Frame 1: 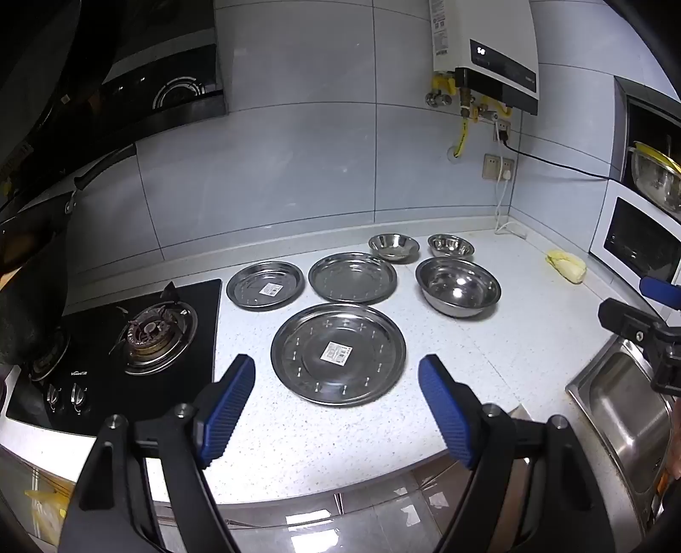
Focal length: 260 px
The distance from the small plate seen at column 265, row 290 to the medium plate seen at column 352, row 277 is 0.195 m.
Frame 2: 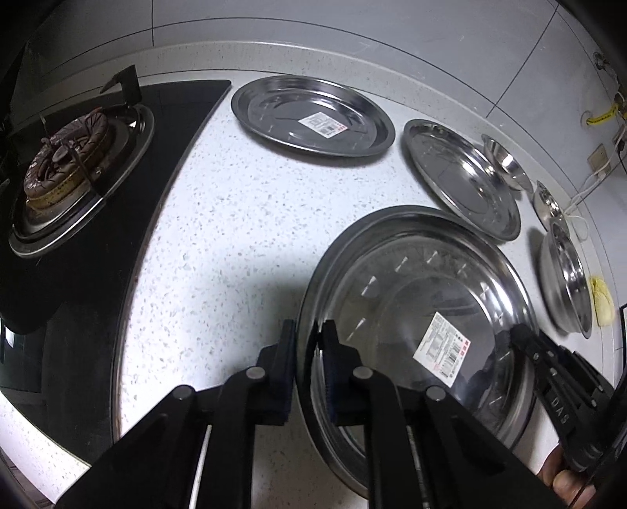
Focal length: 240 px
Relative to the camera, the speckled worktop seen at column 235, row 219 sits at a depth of 0.150 m.
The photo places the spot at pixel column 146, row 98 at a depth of 0.188 m.
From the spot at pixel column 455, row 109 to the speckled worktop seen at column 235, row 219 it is 0.402 m.
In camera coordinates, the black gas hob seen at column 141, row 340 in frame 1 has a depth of 0.381 m.
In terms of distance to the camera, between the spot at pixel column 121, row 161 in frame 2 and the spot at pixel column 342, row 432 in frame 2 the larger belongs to the spot at pixel column 121, row 161 in frame 2.
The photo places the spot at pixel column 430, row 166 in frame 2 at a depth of 0.232 m.
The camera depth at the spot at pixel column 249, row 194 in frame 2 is 0.161 m.
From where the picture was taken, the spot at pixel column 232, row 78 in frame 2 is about 0.241 m away.
